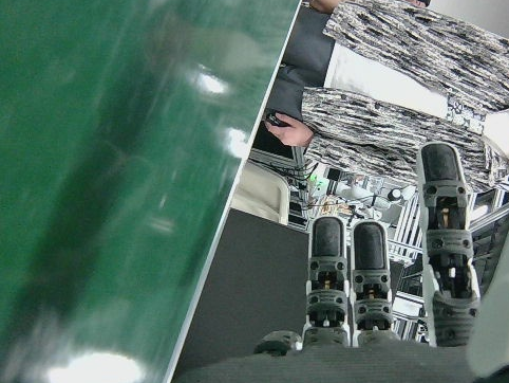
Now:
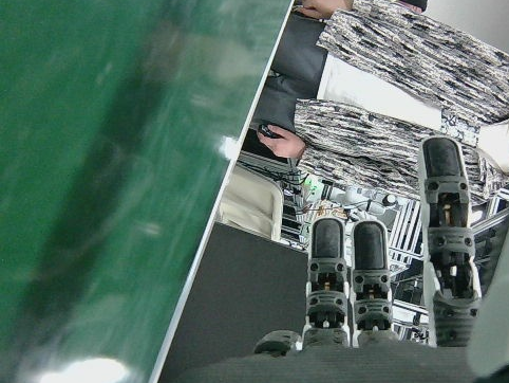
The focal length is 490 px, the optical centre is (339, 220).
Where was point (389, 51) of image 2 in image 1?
[394, 39]
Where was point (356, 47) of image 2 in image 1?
[362, 35]
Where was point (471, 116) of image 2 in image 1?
[476, 104]
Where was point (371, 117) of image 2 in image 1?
[377, 106]
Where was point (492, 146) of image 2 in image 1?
[498, 134]
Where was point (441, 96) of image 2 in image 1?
[447, 84]
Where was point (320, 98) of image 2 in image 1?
[327, 87]
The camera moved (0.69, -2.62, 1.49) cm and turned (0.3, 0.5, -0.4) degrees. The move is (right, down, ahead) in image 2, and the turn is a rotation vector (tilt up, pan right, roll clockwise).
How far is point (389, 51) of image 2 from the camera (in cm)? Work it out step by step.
Match in image 1: (394, 39)
Lens distortion: small
With the camera's turn undone = (394, 39) rotated by (-0.3, -0.5, 0.4) degrees = (391, 42)
Disparity in y = 42 - 51 = -9 px, too small to triangulate
Estimated depth ≈ 128.8 cm
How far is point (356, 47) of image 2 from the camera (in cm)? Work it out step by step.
Match in image 1: (362, 35)
Lens distortion: small
With the camera's turn undone = (362, 35) rotated by (-0.3, -0.5, 0.4) degrees = (359, 38)
Disparity in y = 38 - 47 = -9 px, too small to triangulate
Estimated depth ≈ 128.2 cm
